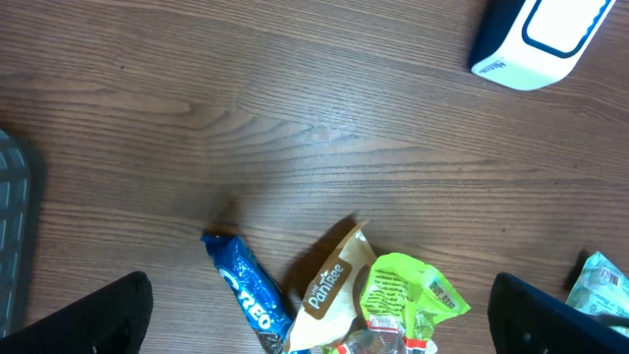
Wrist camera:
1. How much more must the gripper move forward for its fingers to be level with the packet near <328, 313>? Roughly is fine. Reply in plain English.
The approach depth from the fingertips to the packet near <328, 313> is about 167 mm.
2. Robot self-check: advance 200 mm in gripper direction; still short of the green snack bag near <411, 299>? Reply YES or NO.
NO.
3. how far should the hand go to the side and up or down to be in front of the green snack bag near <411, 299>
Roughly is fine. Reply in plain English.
Getting the TCP in line with the green snack bag near <411, 299> takes 94 mm right and 172 mm down.
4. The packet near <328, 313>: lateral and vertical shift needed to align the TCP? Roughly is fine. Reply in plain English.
The sideways and vertical offset from the gripper's axis to the packet near <328, 313> is 14 mm right and 202 mm down.
